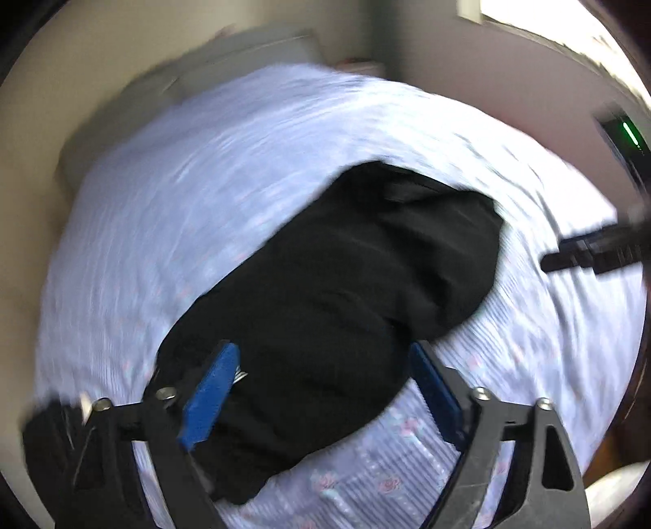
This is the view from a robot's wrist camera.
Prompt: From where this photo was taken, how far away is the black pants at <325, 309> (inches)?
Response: 10.5 inches

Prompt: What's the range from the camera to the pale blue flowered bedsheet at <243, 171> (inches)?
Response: 18.4 inches

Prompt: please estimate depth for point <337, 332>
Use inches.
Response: 9.7 inches

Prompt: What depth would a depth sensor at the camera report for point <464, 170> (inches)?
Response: 15.0 inches

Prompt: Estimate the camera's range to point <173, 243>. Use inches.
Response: 15.2 inches

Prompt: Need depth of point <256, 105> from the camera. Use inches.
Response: 29.6 inches

